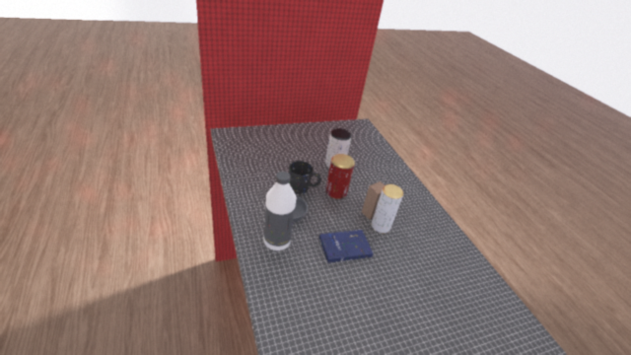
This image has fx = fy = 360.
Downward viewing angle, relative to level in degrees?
38°

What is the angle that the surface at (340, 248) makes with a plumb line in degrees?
90°

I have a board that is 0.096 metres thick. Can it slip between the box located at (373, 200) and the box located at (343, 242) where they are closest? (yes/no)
no

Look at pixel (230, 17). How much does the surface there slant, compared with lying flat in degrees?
90°

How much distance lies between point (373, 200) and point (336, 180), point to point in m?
0.117 metres

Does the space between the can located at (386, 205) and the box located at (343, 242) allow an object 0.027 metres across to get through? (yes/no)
yes

